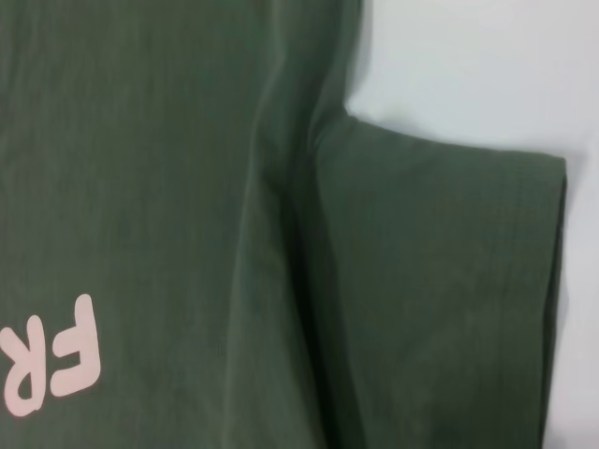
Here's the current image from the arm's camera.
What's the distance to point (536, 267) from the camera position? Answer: about 0.193 metres
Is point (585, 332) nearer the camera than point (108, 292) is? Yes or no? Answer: yes
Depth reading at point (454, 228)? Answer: about 0.209 metres
